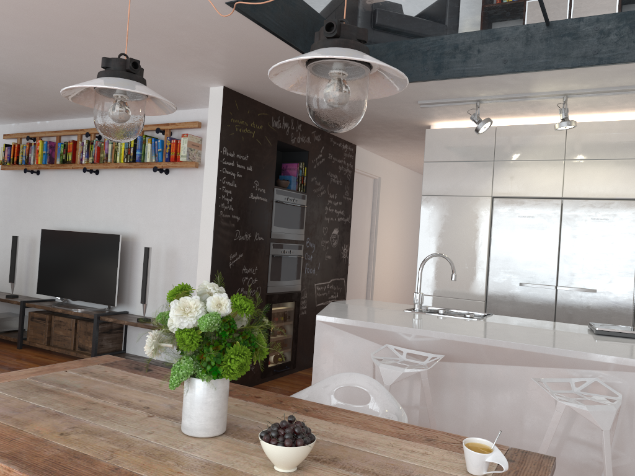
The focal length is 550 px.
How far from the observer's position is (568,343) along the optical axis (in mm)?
2854

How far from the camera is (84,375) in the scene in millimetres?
2148

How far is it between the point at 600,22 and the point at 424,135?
2.46 m

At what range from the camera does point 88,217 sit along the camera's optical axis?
5874 mm

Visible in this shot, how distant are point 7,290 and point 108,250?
2.03m

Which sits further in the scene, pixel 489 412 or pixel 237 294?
pixel 489 412

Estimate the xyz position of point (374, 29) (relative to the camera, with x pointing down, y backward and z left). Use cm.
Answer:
(-143, -378, -39)

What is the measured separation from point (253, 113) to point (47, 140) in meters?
2.98

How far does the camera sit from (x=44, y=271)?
5.89 meters

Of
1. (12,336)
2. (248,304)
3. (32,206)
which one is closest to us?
(248,304)

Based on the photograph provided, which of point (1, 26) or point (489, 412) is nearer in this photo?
point (489, 412)

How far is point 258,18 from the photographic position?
9.86ft

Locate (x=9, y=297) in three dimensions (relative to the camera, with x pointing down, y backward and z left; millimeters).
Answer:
(652, -6058, 3391)

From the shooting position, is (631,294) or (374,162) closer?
(631,294)

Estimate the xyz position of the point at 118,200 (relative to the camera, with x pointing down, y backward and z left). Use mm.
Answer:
(-386, -5657, 2044)

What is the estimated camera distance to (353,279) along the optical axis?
22.4 ft

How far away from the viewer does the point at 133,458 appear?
139cm

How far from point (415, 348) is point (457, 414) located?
419mm

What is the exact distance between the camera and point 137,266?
18.0ft

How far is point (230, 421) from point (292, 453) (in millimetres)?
444

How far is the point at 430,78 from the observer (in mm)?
3824

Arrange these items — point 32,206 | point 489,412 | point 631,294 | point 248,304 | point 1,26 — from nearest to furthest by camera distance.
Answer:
1. point 248,304
2. point 489,412
3. point 1,26
4. point 631,294
5. point 32,206

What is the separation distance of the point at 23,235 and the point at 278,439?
6078mm
